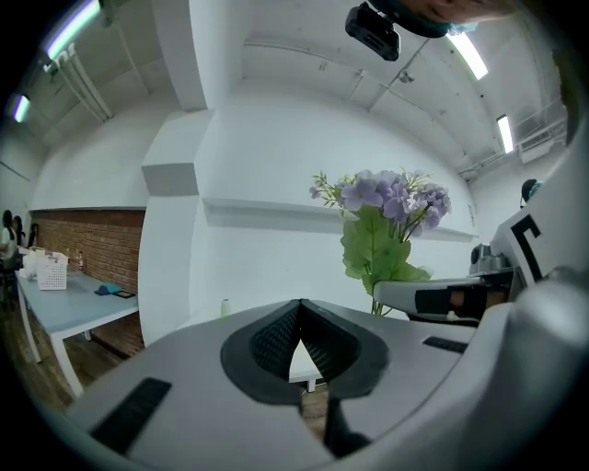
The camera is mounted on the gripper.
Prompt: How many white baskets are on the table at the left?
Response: There is one white basket.

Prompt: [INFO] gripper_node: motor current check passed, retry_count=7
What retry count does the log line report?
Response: 7 retries

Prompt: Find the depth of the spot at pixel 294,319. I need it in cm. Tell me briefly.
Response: Maybe 9.2 centimetres.

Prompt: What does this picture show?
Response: A fisheye view from a gripper in a white-walled room shows purple flowers with green leaves held by another gripper, with a table and a basket off to the left.

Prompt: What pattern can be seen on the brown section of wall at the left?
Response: It has a brick pattern.

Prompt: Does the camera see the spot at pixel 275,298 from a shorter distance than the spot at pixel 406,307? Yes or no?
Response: No

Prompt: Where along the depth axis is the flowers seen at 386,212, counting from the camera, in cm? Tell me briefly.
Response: Roughly 13.8 centimetres.

